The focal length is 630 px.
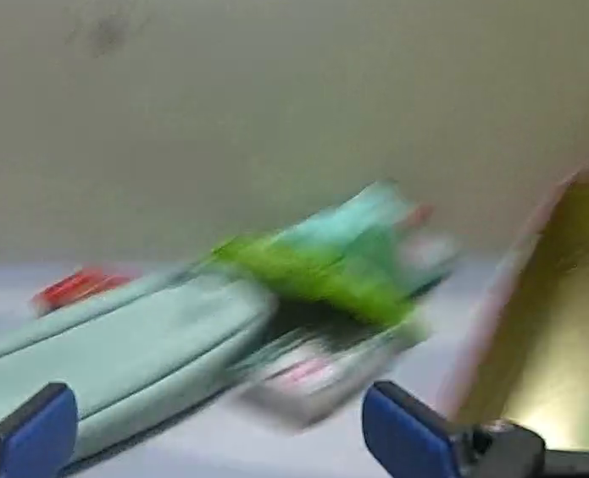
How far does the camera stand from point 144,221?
1.723 ft

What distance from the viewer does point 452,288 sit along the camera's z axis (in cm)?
41.9

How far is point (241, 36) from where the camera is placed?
441mm

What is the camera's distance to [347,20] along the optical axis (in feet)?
1.36

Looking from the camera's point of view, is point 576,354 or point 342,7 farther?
point 342,7

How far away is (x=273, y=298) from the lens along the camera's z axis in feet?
1.21

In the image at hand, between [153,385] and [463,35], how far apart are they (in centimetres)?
29.3

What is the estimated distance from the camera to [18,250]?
23.02 inches

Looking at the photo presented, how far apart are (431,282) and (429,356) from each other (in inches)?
3.67

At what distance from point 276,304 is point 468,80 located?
198 mm

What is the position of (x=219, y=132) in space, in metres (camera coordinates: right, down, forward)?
(-0.057, -0.082, 0.474)

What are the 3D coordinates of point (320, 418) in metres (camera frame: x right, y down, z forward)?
(0.014, 0.089, 0.304)

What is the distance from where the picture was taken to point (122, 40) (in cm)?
46.6

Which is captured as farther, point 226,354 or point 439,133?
point 439,133

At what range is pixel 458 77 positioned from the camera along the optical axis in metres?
0.41

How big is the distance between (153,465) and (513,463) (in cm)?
23.7

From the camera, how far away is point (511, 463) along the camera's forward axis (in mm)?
84

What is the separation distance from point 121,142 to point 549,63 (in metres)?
0.34

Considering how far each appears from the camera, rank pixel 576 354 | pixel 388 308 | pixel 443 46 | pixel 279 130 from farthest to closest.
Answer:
pixel 279 130 > pixel 443 46 > pixel 388 308 > pixel 576 354

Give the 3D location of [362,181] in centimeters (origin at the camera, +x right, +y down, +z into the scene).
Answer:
(4.9, -4.2, 45.5)

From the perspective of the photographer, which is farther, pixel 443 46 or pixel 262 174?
pixel 262 174

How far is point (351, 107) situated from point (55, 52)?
25.3cm

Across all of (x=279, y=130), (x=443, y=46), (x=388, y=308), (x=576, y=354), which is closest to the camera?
(x=576, y=354)
